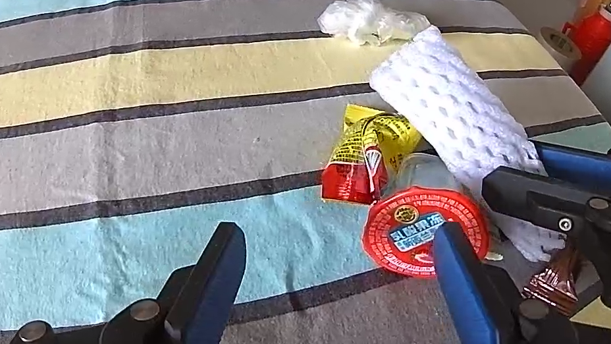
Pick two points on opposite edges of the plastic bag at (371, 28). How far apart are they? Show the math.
Real size ≈ 2.7 cm
Endpoints: (366, 44), (380, 2)
Size in the image = √((380 − 366)² + (44 − 2)²) = 44 px
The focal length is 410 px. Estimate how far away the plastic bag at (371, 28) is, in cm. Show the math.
Depth = focal length × real size ÷ size in the image = 410 × 2.7 ÷ 44 = 25.2 cm
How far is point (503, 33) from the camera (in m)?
0.32
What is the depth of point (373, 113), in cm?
18.4
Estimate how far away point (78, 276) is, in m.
0.12
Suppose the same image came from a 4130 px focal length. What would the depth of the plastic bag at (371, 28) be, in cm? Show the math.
Depth = focal length × real size ÷ size in the image = 4130 × 2.7 ÷ 44 = 253.4 cm
